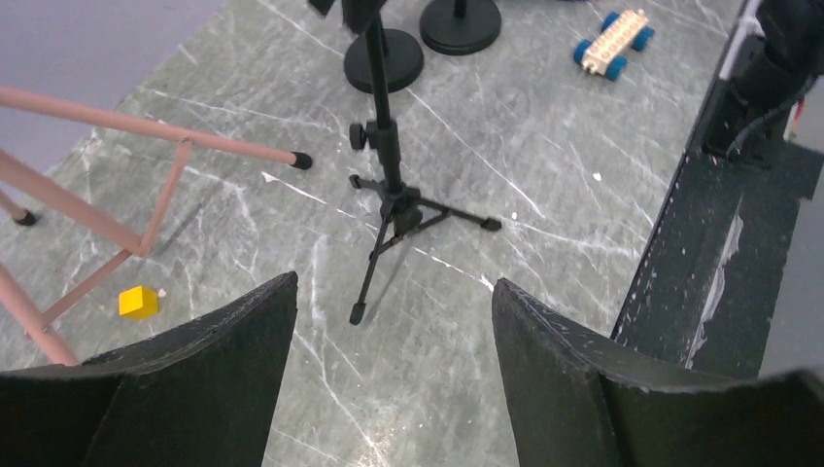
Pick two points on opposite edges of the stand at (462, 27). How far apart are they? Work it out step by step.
True size ≈ 11.0 cm
Edges: (420, 27), (500, 27)
Apparent size = 500 - 420 = 80 px
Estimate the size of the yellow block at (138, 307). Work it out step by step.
True size ≈ 3.5 cm
Edges: (138, 286), (138, 319)
Apparent size = 319 - 286 = 33 px
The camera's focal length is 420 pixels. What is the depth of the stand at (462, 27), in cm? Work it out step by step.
Distance = focal length * true size / apparent size = 420 * 11.0 / 80 = 57.8 cm
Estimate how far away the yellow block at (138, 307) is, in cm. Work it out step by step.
Distance = focal length * true size / apparent size = 420 * 3.5 / 33 = 44.5 cm
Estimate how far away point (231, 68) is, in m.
0.60
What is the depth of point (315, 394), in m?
0.40
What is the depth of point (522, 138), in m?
0.50
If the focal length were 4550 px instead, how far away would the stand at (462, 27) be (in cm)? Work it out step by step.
Distance = focal length * true size / apparent size = 4550 * 11.0 / 80 = 625.6 cm
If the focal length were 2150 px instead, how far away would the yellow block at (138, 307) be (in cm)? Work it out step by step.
Distance = focal length * true size / apparent size = 2150 * 3.5 / 33 = 228.0 cm
